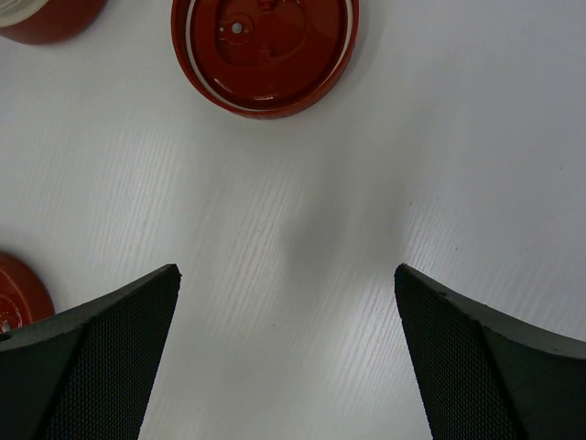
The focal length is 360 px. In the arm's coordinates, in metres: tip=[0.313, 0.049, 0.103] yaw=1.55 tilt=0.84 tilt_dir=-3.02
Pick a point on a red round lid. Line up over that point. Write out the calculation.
Red round lid: pixel (25, 300)
Spot straight below the gripper: (307, 248)
Error right in the image ≈ -0.207 m
Error up in the image ≈ -0.042 m
Image right, in the arm's axes = (cos(yaw), sin(yaw)) = (cos(1.55), sin(1.55)) = (0.021, 1.000)
Image up, in the arm's axes = (-sin(yaw), cos(yaw)) = (-1.000, 0.021)
Move = error right × image right + error up × image up = -0.207 × (0.021, 1.000) + (-0.042) × (-1.000, 0.021) = (0.038, -0.208) m
Goal = tip + move = (0.313, 0.049) + (0.038, -0.208) = (0.351, -0.159) m
Distance to move = √(0.038² + (-0.208)²) = 0.211 m
Lined up before moving (within 0.02 m)? 0.211 ≥ 0.02, so no
